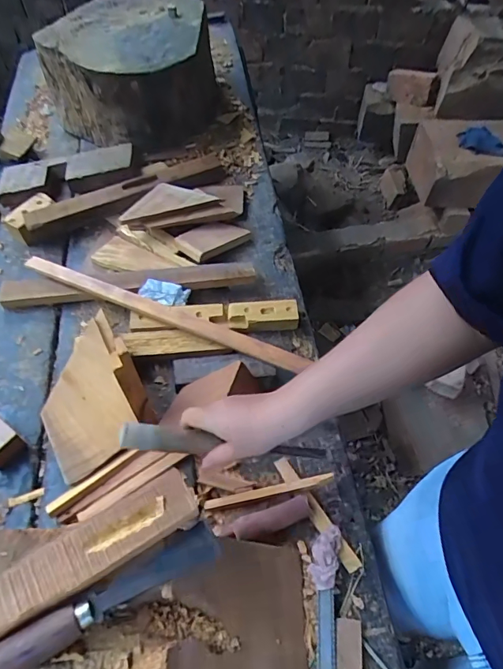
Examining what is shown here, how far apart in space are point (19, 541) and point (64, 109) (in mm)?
1013

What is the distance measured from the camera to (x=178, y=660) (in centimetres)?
39.6

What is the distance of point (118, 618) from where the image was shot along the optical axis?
42.1 centimetres

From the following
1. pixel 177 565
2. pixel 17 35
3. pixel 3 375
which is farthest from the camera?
pixel 17 35

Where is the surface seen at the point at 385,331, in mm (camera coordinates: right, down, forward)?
(125, -2, 418)

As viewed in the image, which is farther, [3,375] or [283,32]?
[283,32]

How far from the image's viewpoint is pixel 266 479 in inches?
24.77

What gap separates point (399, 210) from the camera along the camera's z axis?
68.69 inches

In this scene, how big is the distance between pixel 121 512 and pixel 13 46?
2037mm

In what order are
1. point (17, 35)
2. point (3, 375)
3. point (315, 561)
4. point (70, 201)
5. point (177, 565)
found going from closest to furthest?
1. point (177, 565)
2. point (315, 561)
3. point (3, 375)
4. point (70, 201)
5. point (17, 35)

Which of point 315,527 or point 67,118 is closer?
point 315,527

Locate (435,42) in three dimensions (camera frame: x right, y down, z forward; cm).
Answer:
(63.2, -100.7, 156.2)

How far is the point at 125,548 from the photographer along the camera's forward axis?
1.352 ft

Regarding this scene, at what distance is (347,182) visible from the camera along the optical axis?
1.838 m

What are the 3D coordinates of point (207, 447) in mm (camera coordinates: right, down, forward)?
(-49, 126, 490)

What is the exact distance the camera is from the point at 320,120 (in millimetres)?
1897

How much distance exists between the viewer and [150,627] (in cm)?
42.8

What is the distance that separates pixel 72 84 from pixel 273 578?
104.5cm

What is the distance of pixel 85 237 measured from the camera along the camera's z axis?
2.908 feet

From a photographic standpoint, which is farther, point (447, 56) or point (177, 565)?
point (447, 56)

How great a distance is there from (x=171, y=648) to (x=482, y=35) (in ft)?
5.734

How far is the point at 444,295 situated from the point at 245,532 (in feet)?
1.260

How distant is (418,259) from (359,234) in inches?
8.89
